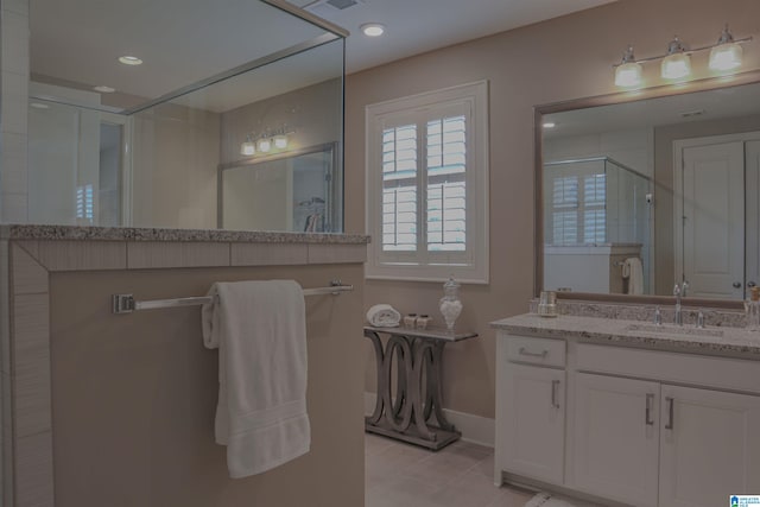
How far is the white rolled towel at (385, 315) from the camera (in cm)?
359.0
